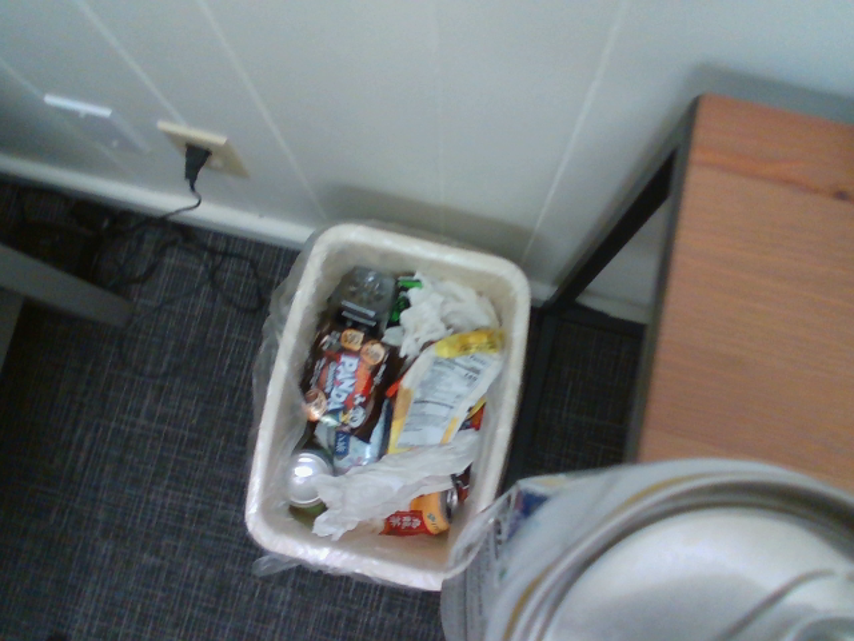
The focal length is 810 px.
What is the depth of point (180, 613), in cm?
119.5
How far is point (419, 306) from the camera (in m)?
0.942
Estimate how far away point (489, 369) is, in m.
0.912
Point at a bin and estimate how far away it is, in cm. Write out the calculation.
Location: (378, 246)
Endpoints: (351, 573), (429, 241)
Span in pixels = √((429 - 351)² + (573 - 241)²) = 341 px
Physical span ≈ 37.5 cm
Depth = focal length × physical span / span in pixels = 810 × 37.5 / 341 = 89.1 cm
